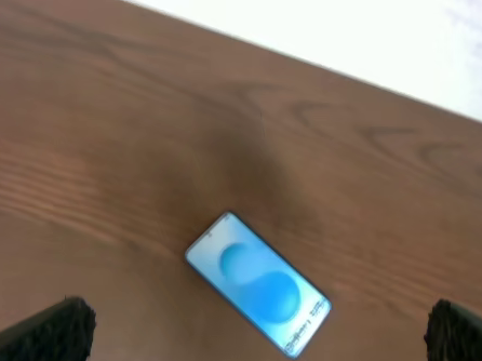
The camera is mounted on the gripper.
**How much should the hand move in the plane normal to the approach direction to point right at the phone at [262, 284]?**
Shift 1 mm left and 181 mm down.

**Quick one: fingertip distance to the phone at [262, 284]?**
About 289 mm from the phone at [262, 284].

